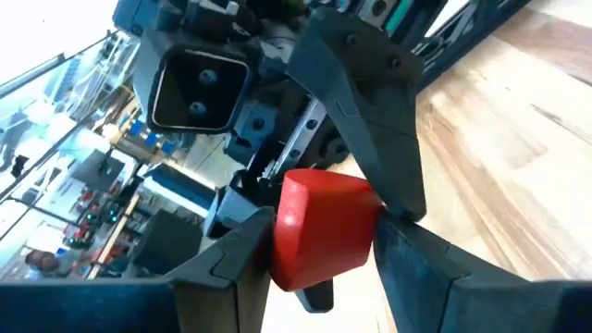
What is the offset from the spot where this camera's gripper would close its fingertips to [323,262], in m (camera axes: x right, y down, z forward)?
(-0.003, 0.008, -0.021)

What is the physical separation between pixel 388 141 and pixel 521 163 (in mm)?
238

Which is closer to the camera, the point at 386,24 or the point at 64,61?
the point at 386,24

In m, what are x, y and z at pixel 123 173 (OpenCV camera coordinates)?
(-2.255, 0.052, 3.847)

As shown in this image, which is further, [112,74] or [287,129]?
[112,74]

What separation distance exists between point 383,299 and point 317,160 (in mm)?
197

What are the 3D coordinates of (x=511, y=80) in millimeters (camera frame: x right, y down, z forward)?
(231, -97, 321)

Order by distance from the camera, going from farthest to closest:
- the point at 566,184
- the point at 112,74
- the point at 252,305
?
the point at 112,74
the point at 566,184
the point at 252,305

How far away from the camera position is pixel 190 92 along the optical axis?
13.5cm

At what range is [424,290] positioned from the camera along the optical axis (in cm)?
7.1

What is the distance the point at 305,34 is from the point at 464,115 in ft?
0.99

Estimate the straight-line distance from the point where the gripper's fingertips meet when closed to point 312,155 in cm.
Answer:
6.8

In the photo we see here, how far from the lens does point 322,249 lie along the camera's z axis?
0.09 m

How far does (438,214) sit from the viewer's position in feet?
0.99

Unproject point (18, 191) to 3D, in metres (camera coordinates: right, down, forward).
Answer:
(-3.185, 0.257, 3.374)

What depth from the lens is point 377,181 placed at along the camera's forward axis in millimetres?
91

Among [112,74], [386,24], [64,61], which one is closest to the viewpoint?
[386,24]

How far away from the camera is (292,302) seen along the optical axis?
40.0 centimetres

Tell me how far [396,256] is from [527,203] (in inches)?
8.94

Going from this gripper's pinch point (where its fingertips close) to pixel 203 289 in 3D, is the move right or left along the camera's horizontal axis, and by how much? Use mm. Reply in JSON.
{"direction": "left", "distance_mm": 24}

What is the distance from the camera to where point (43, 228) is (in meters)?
3.28

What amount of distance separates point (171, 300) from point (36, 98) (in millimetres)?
5164

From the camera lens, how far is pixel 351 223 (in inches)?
3.54

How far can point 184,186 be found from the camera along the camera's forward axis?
6.226ft

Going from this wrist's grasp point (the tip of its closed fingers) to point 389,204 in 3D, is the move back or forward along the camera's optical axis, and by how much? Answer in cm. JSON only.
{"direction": "back", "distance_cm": 2.2}

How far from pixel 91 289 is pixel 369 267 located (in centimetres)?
33.0
